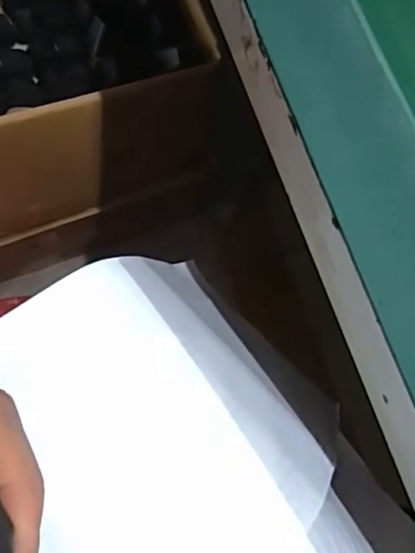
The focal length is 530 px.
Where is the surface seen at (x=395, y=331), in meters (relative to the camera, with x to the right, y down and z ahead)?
(0.082, 0.021, 0.252)

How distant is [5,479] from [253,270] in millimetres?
906

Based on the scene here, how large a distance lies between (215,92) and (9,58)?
0.253 meters

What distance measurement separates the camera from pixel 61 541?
26.1 cm

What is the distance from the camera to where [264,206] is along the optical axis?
1.002 meters

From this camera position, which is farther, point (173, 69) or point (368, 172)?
point (173, 69)

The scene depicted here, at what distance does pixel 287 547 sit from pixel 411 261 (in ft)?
0.466

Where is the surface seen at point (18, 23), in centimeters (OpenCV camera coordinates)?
(-22.6, -30.4, 58.0)

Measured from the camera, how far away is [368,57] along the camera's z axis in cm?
27.1

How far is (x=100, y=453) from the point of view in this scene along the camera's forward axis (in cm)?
27.7

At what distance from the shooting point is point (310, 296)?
3.317 ft

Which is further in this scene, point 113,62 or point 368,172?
point 113,62

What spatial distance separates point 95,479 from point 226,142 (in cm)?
53.8

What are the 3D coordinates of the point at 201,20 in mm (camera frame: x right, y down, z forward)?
(-7, -306, 593)

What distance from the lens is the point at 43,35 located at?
1.909ft

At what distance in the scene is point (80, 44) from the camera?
0.583 metres

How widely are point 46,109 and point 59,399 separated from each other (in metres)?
0.393

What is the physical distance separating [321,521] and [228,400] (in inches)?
2.71

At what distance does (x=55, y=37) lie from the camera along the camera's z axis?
1.904ft

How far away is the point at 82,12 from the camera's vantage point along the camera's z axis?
58.9 centimetres
